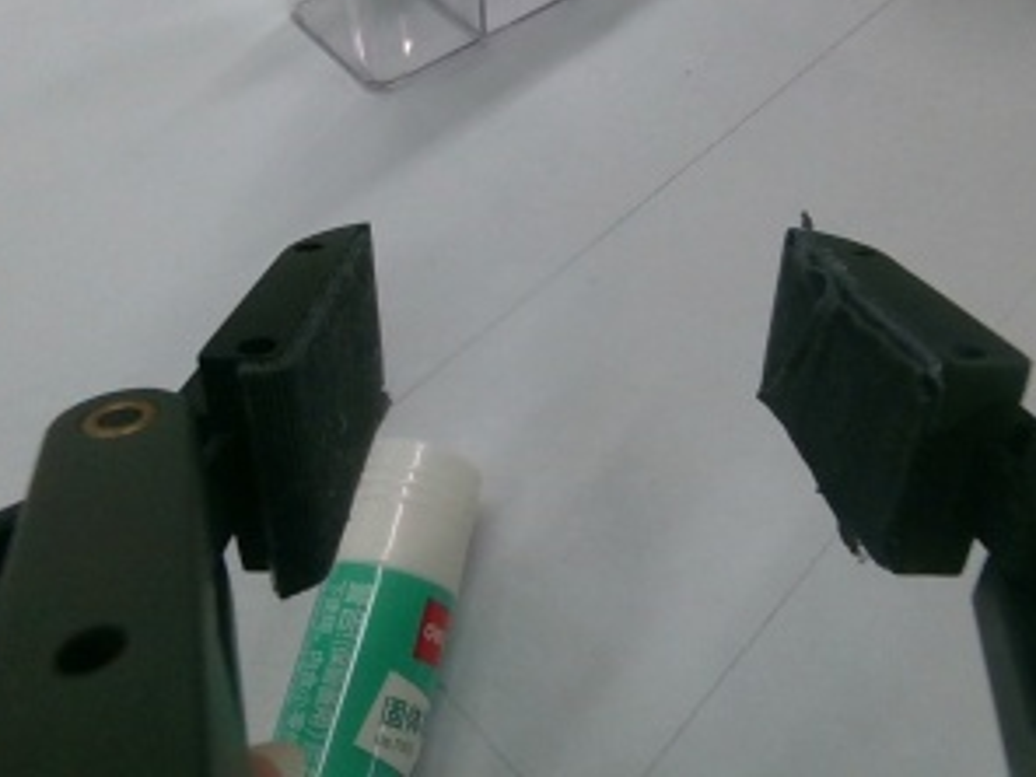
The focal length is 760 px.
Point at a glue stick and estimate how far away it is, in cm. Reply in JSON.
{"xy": [386, 610], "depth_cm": 13.1}
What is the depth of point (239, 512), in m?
0.082
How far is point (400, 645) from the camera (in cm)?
13.0
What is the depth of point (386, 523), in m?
0.140
